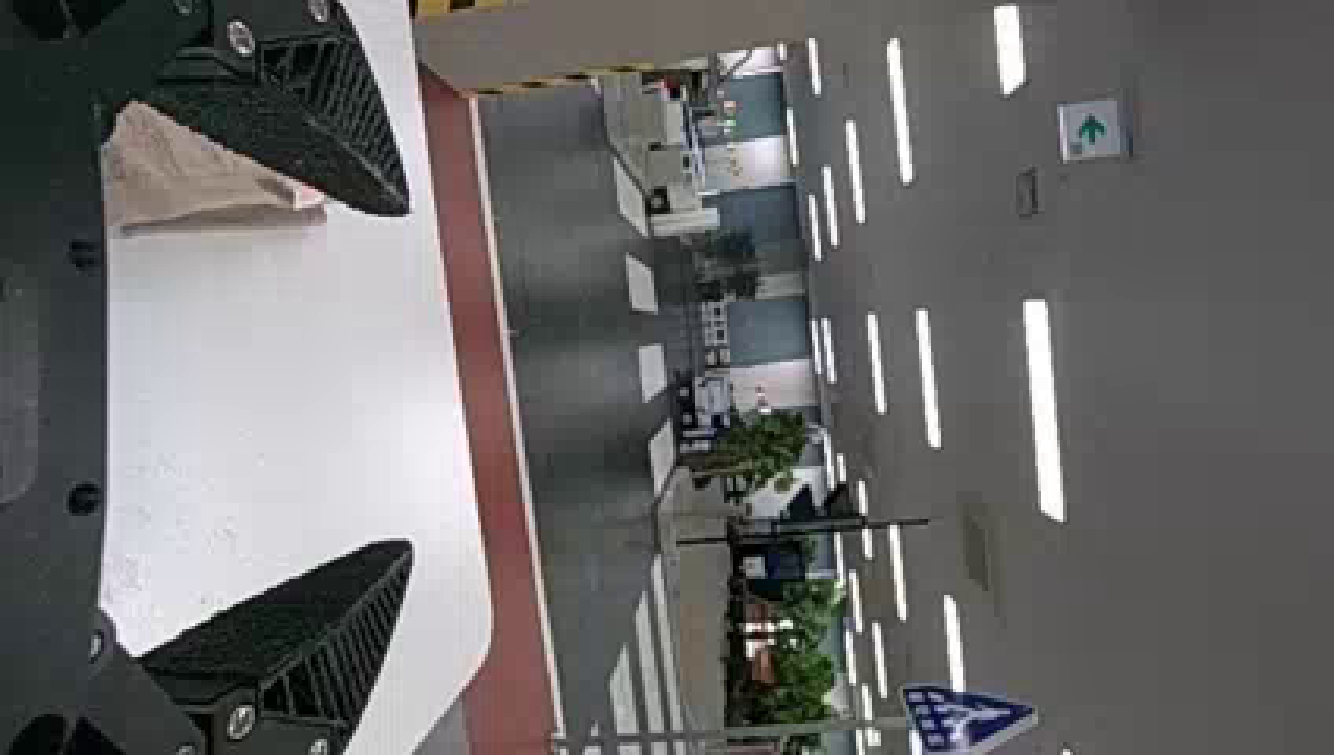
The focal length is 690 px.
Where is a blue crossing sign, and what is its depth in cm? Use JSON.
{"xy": [964, 721], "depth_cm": 266.6}
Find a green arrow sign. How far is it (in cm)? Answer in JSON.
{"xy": [1096, 130], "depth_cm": 272.1}
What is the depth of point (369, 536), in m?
0.406
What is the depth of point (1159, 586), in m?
2.942
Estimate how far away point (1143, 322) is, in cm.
283.7
